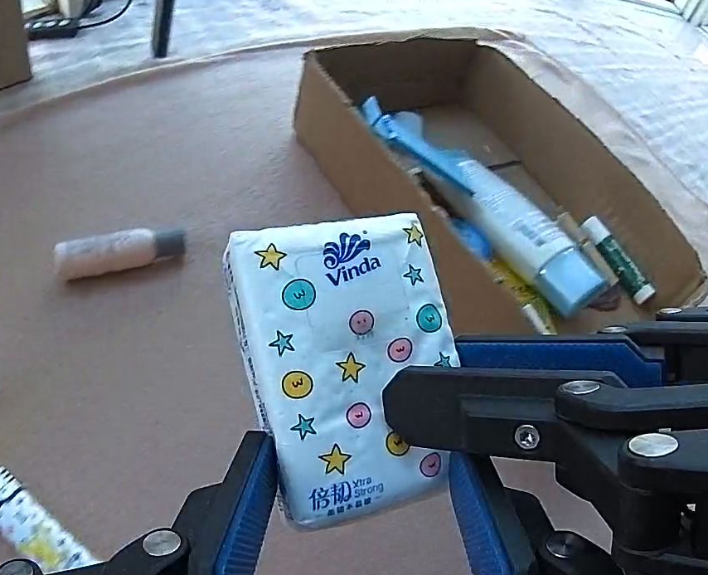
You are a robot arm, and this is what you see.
**Question:** does the small printed tube at column 28, row 520 exceed 40 centimetres in distance from the camera
[A] Yes
[B] No
**Answer:** B

**Question:** does the open cardboard box at column 351, row 143 exceed 19 centimetres in distance from the camera
[A] No
[B] Yes
**Answer:** B

**Question:** does the white Vinda tissue pack at column 336, row 349 exceed 19 centimetres in distance from the camera
[A] No
[B] Yes
**Answer:** A

**Question:** does the point at column 19, row 442 exceed 30 centimetres in distance from the camera
[A] Yes
[B] No
**Answer:** B

**Question:** does the pink bottle at column 111, row 253 exceed 14 centimetres in distance from the camera
[A] No
[B] Yes
**Answer:** B

**Question:** does the point at column 50, row 151 exceed 10 centimetres in distance from the camera
[A] No
[B] Yes
**Answer:** B

